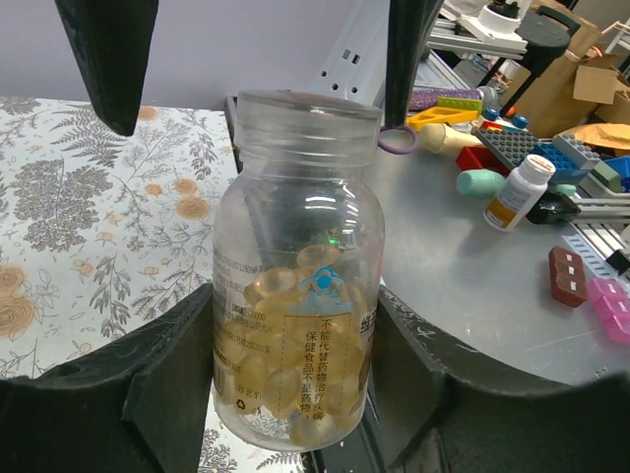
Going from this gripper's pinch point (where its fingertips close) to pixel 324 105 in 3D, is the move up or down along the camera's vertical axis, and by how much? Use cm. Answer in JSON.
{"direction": "up", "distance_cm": 5.2}

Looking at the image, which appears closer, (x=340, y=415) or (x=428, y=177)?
(x=340, y=415)

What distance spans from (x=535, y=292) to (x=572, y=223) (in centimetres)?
21.2

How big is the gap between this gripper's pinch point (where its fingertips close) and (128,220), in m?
0.380

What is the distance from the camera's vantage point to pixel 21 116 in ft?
1.794

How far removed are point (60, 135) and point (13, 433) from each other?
0.602m

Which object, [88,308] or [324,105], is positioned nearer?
[324,105]

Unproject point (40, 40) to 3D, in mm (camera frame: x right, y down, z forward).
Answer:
(-383, -273, 573)

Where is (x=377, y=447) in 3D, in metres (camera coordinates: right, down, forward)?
(0.053, 0.179, 0.358)

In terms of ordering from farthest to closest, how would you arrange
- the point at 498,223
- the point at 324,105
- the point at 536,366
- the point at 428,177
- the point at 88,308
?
the point at 428,177 → the point at 498,223 → the point at 536,366 → the point at 88,308 → the point at 324,105

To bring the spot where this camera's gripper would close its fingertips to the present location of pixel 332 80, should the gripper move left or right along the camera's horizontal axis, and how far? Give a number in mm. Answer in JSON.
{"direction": "right", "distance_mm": 24}

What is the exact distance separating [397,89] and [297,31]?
0.641 m

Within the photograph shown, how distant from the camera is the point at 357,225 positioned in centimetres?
11.0

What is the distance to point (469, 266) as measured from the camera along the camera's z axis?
55.5cm

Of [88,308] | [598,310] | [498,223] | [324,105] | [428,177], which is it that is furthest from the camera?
[428,177]

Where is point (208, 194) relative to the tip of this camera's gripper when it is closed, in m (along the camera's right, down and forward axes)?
(-0.127, -0.073, 0.382)

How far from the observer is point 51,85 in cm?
61.5

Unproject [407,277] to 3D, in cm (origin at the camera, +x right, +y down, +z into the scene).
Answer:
(10.9, 4.9, 51.0)

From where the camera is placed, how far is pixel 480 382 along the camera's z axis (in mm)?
66

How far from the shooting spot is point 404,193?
633 mm

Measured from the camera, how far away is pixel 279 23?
656 millimetres

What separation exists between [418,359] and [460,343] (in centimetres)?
1.5

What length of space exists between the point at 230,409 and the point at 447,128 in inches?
26.50

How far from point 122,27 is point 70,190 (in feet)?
1.409

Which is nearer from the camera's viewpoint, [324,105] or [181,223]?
[324,105]

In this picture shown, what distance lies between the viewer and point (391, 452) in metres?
0.109

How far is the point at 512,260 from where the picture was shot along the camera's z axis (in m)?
0.585
